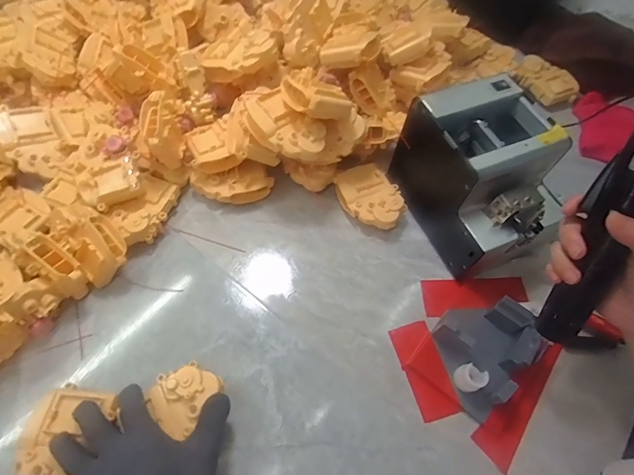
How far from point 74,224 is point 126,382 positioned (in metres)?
0.182

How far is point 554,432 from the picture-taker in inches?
15.98

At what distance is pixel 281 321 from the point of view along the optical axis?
1.446 feet

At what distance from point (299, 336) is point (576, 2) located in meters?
0.890

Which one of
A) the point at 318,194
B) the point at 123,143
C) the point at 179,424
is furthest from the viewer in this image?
the point at 318,194

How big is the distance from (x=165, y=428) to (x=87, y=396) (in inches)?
3.27

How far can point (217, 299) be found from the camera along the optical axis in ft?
1.469

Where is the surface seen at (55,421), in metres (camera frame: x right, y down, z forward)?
(-0.238, 0.167, 0.347)

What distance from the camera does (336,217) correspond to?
1.678ft

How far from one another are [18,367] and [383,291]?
0.405 meters

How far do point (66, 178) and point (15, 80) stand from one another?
0.203 metres

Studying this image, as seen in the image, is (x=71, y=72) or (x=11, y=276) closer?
(x=11, y=276)

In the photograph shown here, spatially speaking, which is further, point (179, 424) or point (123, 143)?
point (123, 143)

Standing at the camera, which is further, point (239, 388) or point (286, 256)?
point (286, 256)

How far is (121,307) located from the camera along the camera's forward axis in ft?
1.435

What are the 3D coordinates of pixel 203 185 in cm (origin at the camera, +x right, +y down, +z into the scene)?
(-14.8, -6.8, 49.6)

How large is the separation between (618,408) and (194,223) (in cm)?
53.3

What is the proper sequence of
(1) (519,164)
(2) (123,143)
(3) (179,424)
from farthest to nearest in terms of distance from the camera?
(2) (123,143) > (1) (519,164) > (3) (179,424)

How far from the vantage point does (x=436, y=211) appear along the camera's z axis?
49.8 cm

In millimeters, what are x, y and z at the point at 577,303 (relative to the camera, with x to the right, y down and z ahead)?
(227, 58, 333)

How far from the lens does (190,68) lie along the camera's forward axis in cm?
47.2

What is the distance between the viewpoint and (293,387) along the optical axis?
405 mm

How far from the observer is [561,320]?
34.2 cm
